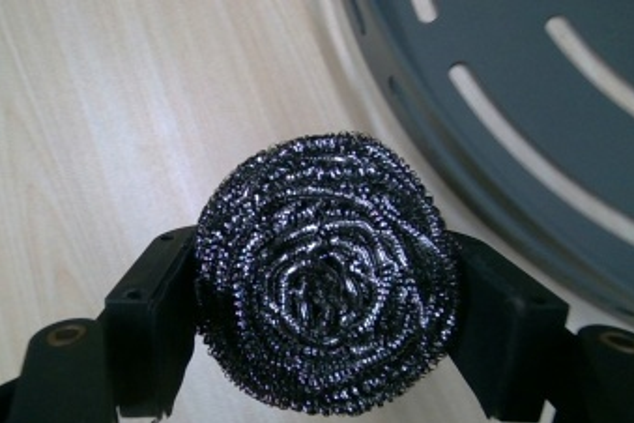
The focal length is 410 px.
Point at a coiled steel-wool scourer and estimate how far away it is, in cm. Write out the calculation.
Position in the image: (328, 300)
Edge pixels: (327, 135), (327, 412)
Apparent span = 412 - 135 = 277 px
Real span ≈ 4.8 cm
Distance from the camera = focal length * real span / apparent span = 410 * 4.8 / 277 = 7.1 cm
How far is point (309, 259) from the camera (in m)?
0.07
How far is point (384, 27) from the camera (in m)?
0.17
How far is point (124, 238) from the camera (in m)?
0.19
